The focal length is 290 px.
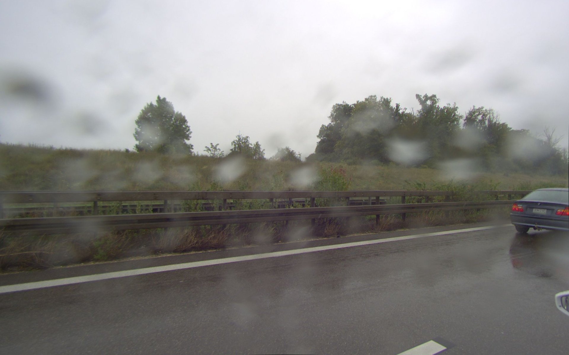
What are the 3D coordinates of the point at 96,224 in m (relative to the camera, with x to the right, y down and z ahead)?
(-3.58, 0.82, 5.48)

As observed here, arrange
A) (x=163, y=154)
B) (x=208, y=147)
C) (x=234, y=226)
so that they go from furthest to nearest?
(x=208, y=147), (x=163, y=154), (x=234, y=226)

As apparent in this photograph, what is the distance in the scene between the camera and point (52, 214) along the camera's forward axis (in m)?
6.19

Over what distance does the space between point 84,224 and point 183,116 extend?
49.9 meters

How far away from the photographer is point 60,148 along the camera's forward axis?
30562mm

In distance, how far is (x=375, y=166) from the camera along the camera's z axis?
178ft

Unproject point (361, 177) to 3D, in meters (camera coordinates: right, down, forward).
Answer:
(11.95, -0.38, 46.35)

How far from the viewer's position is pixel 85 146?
31866 millimetres

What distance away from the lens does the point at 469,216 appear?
455 inches

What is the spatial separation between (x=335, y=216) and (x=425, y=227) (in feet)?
9.93

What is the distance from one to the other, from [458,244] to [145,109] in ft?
156

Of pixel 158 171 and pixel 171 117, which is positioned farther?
pixel 171 117

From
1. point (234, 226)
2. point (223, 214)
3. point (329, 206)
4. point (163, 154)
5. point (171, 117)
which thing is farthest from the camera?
point (171, 117)

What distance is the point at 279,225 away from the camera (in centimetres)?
852

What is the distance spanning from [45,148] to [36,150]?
0.80m

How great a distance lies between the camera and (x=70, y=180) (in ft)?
85.1

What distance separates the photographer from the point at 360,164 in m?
52.4

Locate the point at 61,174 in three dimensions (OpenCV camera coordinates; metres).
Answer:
(-20.25, -0.48, 26.29)

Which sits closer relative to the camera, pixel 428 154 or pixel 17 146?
pixel 17 146

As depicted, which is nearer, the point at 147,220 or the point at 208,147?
the point at 147,220

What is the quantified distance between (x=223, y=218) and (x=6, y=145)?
34.0 metres

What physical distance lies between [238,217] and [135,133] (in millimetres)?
46882

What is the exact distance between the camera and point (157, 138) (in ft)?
151
